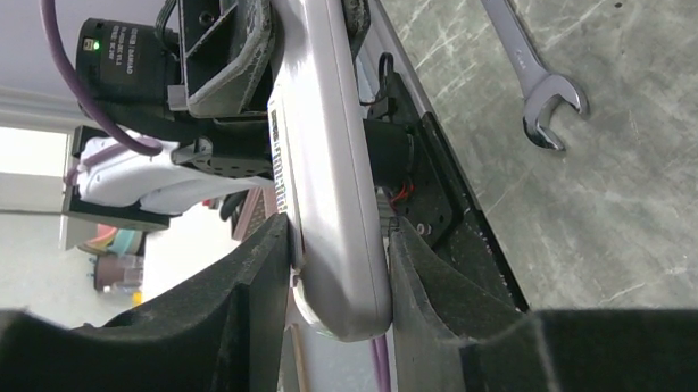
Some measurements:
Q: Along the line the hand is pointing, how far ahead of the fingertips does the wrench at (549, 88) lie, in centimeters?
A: The wrench at (549, 88): 16 cm.
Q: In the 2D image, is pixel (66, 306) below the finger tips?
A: Yes.
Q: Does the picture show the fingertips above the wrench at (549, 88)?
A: No.
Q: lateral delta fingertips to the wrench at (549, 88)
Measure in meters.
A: Something like 0.13 m right.
